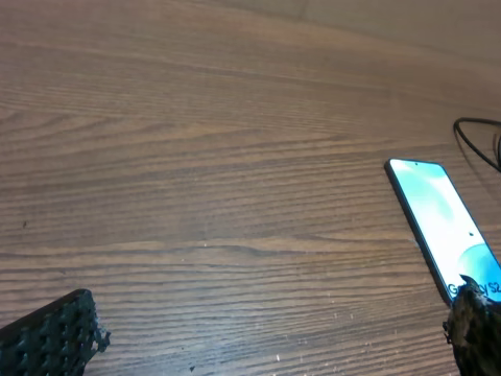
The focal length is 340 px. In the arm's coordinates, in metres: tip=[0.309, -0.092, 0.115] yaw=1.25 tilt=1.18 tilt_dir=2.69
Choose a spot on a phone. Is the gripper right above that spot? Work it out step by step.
Phone: pixel (454, 247)
Where the gripper would land: below the image
Offset right in the image ~ 0.221 m
Offset up in the image ~ 0.123 m
Image right, in the arm's axes = (cos(yaw), sin(yaw)) = (cos(1.25), sin(1.25)) = (0.315, 0.949)
Image up, in the arm's axes = (-sin(yaw), cos(yaw)) = (-0.949, 0.315)
Move = offset right * image right + offset up * image up = 0.221 * (0.315, 0.949) + 0.123 * (-0.949, 0.315) = (-0.047, 0.248) m
Goal = tip + move = (0.309, -0.092) + (-0.047, 0.248) = (0.262, 0.156) m
Length of the move = sqrt((-0.047)**2 + 0.248**2) = 0.252 m
Lined up (within 0.02 m)? 0.252 >= 0.02, so no
